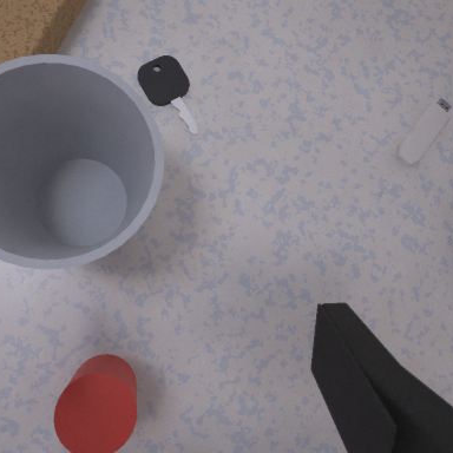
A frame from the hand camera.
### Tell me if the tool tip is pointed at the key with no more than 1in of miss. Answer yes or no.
no

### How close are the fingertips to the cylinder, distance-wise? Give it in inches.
About 2.5in straight-line.

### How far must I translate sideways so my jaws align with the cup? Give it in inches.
Roughly 2.1in left.

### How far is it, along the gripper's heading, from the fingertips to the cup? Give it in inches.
4.0in along the approach axis.

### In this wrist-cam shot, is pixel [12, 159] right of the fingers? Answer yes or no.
no

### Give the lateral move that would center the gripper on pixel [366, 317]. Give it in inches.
4.2in right to line up with pixel [366, 317].

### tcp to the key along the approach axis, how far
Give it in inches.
5.4in.

